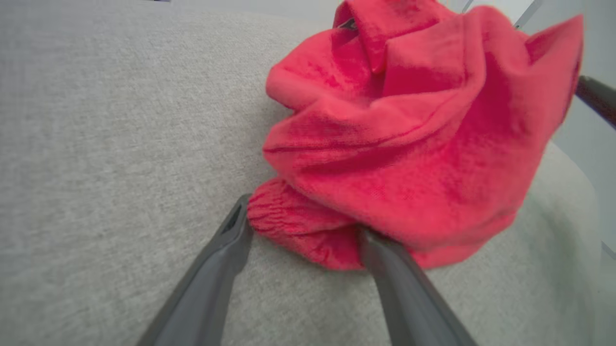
**Question:** Say the depth of the surface at (55, 20). Roughly is fine.
**Answer:** Roughly 14 centimeters.

**Question:** Is the surface at (195, 67) or is the surface at (85, 142) the farther one from the camera?
**Answer:** The surface at (195, 67).

**Question:** What's the range from the camera to the surface at (533, 315)? Roughly is fine.
**Answer:** Roughly 14 centimeters.

**Question:** quick check: the surface at (524, 256) or the surface at (118, 224) closer to cam?
**Answer:** The surface at (118, 224).

**Question:** What is the Euclidean distance between the surface at (85, 142) and the surface at (195, 67)? Roughly is fine.
**Answer:** Roughly 9 centimeters.

**Question:** Using depth, how far is the surface at (533, 315) from the surface at (118, 224)? Roughly is fine.
**Answer:** Roughly 23 centimeters.

**Question:** The surface at (524, 256) is how far from the surface at (229, 154)? Roughly is fine.
**Answer:** Roughly 23 centimeters.

**Question:** Compute the depth of the surface at (229, 154) in camera coordinates. Roughly is fine.
**Answer:** Roughly 12 centimeters.

